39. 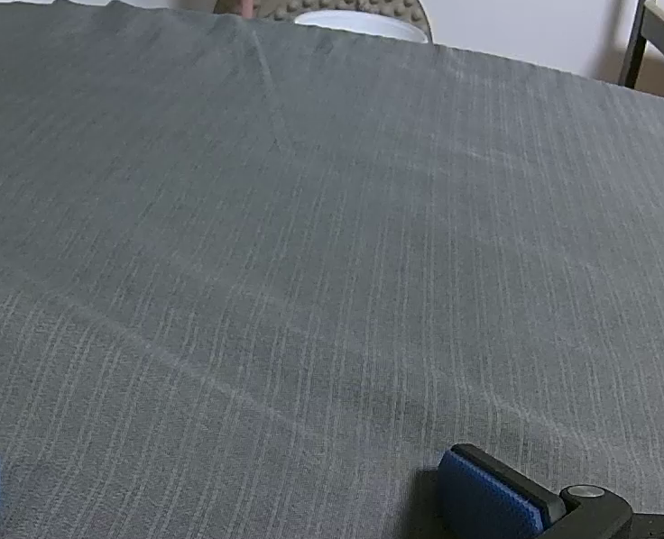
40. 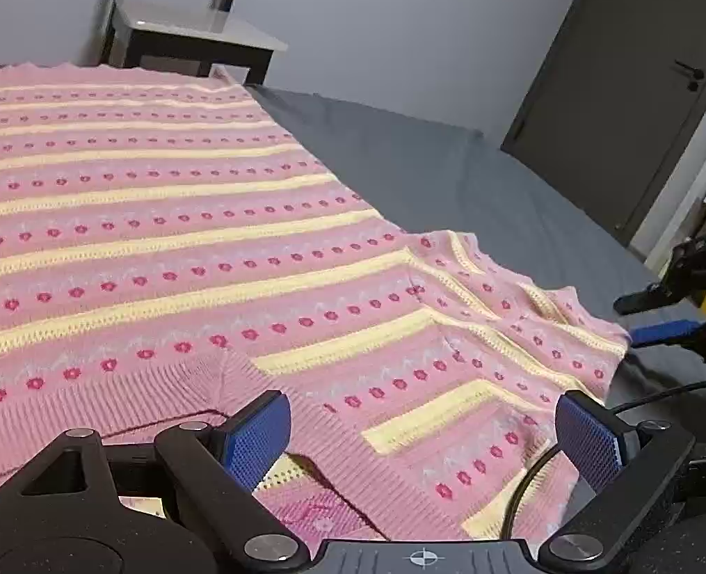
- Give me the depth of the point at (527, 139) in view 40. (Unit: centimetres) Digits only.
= 269.7
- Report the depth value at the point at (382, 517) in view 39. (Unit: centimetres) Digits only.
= 13.5
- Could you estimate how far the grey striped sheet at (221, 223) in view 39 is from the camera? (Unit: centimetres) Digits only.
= 21.5
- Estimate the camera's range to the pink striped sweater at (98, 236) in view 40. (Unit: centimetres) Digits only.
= 27.6
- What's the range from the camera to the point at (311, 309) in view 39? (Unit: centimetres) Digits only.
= 18.6
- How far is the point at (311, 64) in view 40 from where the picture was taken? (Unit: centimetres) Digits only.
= 183.4
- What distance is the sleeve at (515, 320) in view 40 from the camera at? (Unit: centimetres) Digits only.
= 35.5
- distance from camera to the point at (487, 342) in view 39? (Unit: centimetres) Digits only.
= 18.3
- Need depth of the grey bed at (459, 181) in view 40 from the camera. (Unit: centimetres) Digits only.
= 57.2
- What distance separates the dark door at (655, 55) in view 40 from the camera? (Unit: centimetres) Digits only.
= 207.3
